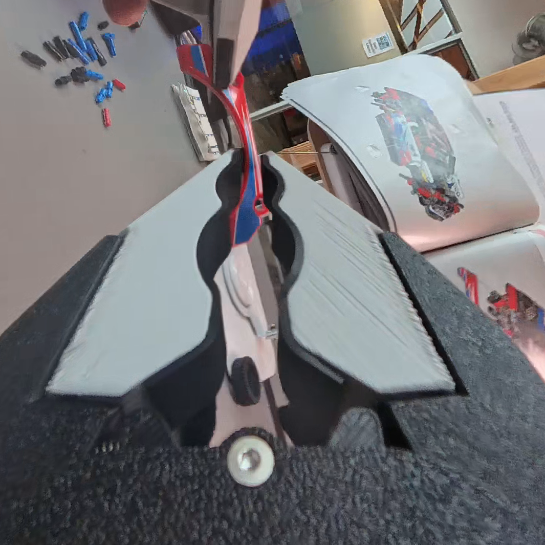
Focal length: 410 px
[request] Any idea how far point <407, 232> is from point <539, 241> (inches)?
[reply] 5.9 inches
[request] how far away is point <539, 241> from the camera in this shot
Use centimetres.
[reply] 42.3 centimetres
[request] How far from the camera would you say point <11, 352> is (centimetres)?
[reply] 7.1 centimetres
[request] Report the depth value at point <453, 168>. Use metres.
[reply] 0.414 metres
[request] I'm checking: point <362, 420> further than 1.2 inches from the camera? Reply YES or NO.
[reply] YES
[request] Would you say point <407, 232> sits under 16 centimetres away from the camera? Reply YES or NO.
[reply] NO
